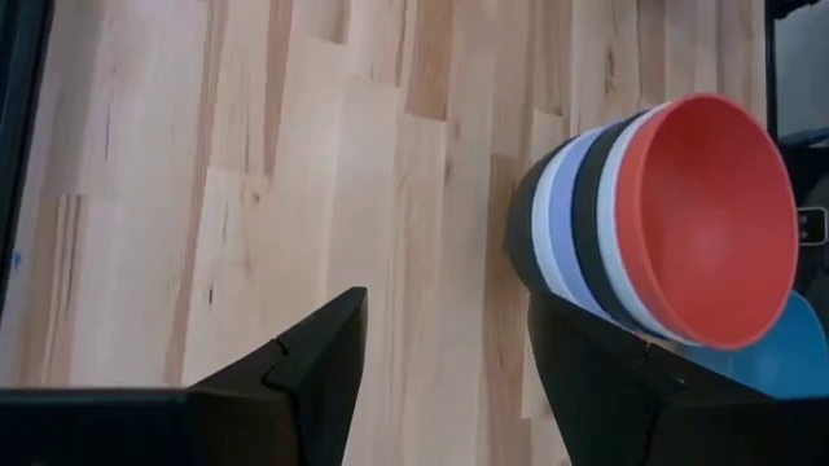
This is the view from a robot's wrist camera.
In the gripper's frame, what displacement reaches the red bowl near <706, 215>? right 20.3 centimetres, down 3.5 centimetres, forward 19.9 centimetres
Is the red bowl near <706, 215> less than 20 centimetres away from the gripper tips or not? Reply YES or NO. NO
